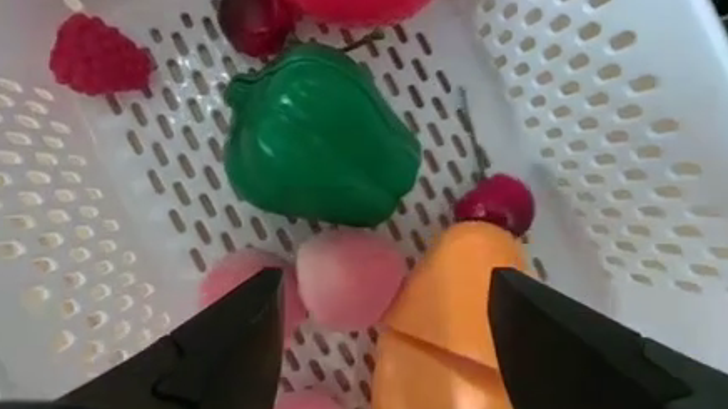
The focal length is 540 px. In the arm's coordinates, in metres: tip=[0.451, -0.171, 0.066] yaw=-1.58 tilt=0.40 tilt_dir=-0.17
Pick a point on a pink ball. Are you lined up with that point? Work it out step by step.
Pink ball: at (351, 279)
Where the gripper would land: (373, 275)
Gap right in the picture: about -0.006 m
Gap up in the picture: about -0.001 m
Picture right, in the arm's axes = (cos(yaw), sin(yaw)) = (cos(-1.58), sin(-1.58)) = (-0.009, -1.000)
Picture up, in the arm's axes = (-sin(yaw), cos(yaw)) = (1.000, -0.009)
Move = gap right * picture right + gap up * picture up = -0.006 * (-0.009, -1.000) + (-0.001) * (1.000, -0.009) = (-0.001, 0.006) m
Goal = tip + move = (0.451, -0.171) + (-0.001, 0.006) = (0.450, -0.165) m
Length of the move = sqrt((-0.001)^2 + 0.006^2) = 0.006 m
Lined up (within 0.02 m)? 0.006 < 0.02, so yes
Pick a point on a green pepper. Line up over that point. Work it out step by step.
Green pepper: at (319, 139)
Where the gripper would land: (373, 275)
Gap right in the picture: about -0.015 m
Gap up in the picture: about 0.036 m
Picture right, in the arm's axes = (cos(yaw), sin(yaw)) = (cos(-1.58), sin(-1.58)) = (-0.009, -1.000)
Picture up, in the arm's axes = (-sin(yaw), cos(yaw)) = (1.000, -0.009)
Move = gap right * picture right + gap up * picture up = -0.015 * (-0.009, -1.000) + 0.036 * (1.000, -0.009) = (0.036, 0.015) m
Goal = tip + move = (0.451, -0.171) + (0.036, 0.015) = (0.487, -0.156) m
Length of the move = sqrt(0.036^2 + 0.015^2) = 0.039 m
Already lined up (within 0.02 m)? 0.039 >= 0.02, so no
